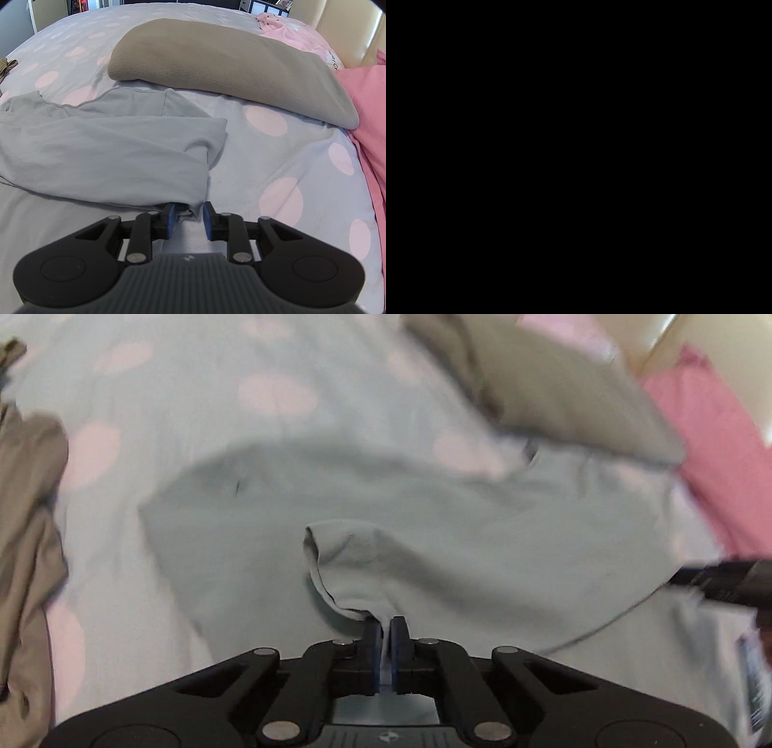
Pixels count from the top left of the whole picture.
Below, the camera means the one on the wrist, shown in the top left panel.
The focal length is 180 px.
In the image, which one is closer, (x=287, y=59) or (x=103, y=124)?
(x=103, y=124)

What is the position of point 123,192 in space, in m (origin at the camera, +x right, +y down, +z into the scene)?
(-0.056, 0.025, 0.141)

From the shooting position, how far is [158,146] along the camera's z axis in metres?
0.163

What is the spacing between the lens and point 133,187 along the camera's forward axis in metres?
0.144

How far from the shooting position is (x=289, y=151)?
0.230 meters

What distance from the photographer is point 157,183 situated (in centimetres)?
14.8

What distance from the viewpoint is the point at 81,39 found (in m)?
0.429

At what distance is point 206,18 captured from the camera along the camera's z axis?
633 mm

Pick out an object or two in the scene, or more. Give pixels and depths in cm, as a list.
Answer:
- folded taupe fleece blanket (229, 65): 25.3 cm

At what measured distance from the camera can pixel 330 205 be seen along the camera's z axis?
188mm

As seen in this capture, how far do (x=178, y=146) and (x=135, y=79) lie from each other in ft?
0.623

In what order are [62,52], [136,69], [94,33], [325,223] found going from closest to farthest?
[325,223] → [136,69] → [62,52] → [94,33]

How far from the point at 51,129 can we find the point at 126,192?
0.135 m

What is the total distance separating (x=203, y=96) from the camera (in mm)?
272

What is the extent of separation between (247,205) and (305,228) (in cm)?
8.3

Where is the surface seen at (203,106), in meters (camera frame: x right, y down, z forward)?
(0.017, -0.084, 0.259)

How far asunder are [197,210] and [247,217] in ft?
0.200

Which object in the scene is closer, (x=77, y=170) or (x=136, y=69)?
(x=77, y=170)
